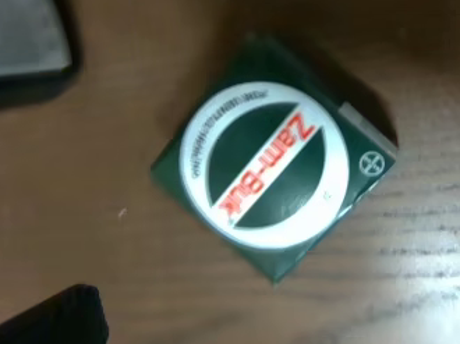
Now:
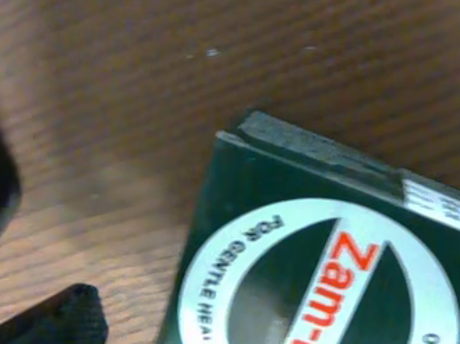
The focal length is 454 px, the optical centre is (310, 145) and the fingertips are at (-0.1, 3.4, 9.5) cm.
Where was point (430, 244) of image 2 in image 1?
[345, 136]
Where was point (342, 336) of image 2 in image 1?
[277, 176]
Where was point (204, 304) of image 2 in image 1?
[202, 132]
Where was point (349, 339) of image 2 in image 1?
[280, 179]
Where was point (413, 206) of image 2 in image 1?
[343, 112]
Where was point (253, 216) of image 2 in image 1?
[252, 85]
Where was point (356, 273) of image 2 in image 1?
[298, 139]
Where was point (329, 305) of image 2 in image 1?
[276, 154]
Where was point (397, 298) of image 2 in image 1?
[316, 162]
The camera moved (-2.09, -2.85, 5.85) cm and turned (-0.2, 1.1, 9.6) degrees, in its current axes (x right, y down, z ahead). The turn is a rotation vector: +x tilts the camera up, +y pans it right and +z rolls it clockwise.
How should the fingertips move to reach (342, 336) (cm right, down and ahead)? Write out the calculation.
Same point in image 1: (277, 176)
Lens distortion: small
With the camera's turn undone = (277, 176) rotated by (0.2, -1.1, -9.6) degrees = (274, 180)
Parallax in y = 180 - 336 = -156 px
Pixels from centre = 180 - 145 = 35 px
Depth = (focal length * move down - pixels from centre * move ahead) / parallax = (454 * (-2.85) - 35 * 5.85) / (-156) = (-1293.9 - 204.75) / (-156) = -1498.65 / (-156) = 9.6 cm
Right of the camera = (x - centre x) * depth / focal length = (342 - 310) * 9.6 / 454 = 0.7 cm
Down from the camera = (y - centre y) * depth / focal length = (336 - 145) * 9.6 / 454 = 4.0 cm
Offset = (right, down, depth) - fingertips = (0.7, 4.0, 9.6) - (-0.1, 3.4, 9.5) = (0.8, 0.6, 0.1) cm
Between the fingers? yes
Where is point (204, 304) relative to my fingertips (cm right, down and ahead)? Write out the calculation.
Same point in image 1: (202, 132)
Lens distortion: small
With the camera's turn undone = (202, 132) rotated by (0.2, -1.1, -9.6) degrees = (192, 149)
Parallax in y = 149 - 304 = -155 px
Pixels from centre = 149 - 145 = 4 px
Depth = (focal length * move down - pixels from centre * move ahead) / parallax = (454 * (-2.85) - 4 * 5.85) / (-155) = (-1293.9 - 23.4) / (-155) = -1317.3 / (-155) = 8.5 cm
Right of the camera = (x - centre x) * depth / focal length = (204 - 310) * 8.5 / 454 = -2.0 cm
Down from the camera = (y - centre y) * depth / focal length = (304 - 145) * 8.5 / 454 = 3.0 cm
Offset = (right, down, depth) - fingertips = (-2.0, 3.0, 8.5) - (-0.1, 3.4, 9.5) = (-1.9, -0.4, -1.0) cm
Between the fingers? yes
